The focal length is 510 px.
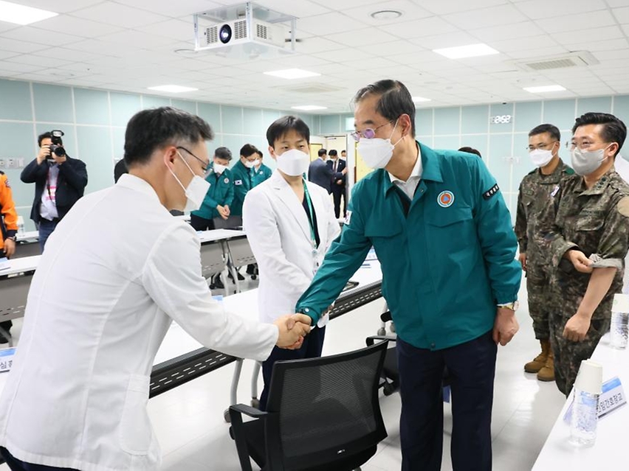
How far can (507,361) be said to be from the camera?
406 cm

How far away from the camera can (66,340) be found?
1.15 meters

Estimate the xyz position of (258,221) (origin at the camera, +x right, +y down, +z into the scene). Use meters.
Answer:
(-0.26, -0.07, 2.36)

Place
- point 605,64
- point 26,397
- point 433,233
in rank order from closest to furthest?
point 26,397 → point 433,233 → point 605,64

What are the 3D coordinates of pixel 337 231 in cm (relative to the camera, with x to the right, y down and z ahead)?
(12, -2, 276)

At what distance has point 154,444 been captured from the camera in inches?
49.5

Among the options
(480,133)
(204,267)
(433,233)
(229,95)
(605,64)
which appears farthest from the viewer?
(480,133)

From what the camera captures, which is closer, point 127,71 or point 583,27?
point 583,27

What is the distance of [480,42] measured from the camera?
603 cm

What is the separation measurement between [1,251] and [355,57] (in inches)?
188

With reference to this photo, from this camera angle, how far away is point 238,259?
18.4 ft

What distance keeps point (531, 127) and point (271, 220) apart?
11.1 meters

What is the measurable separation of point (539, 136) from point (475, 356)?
2.84m

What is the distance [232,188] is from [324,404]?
5.18 metres

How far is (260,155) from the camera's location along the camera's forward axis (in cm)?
683

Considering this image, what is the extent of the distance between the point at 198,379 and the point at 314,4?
3.37 meters

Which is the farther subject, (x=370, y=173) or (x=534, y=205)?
(x=534, y=205)

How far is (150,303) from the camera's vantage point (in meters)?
1.23

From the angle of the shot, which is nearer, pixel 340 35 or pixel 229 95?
pixel 340 35

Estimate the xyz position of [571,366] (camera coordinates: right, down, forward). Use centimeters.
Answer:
(117, 60, 233)

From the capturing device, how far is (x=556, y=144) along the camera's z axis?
3.90 metres

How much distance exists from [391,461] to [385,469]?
82 mm

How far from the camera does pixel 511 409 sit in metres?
3.23
